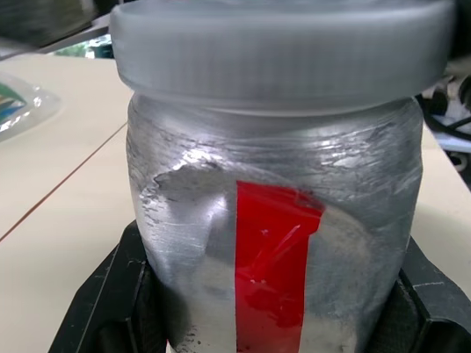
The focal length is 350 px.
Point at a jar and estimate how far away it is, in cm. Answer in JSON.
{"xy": [275, 256], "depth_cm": 5.5}
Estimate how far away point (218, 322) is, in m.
0.06
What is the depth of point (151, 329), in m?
0.07
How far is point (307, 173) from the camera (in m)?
0.05
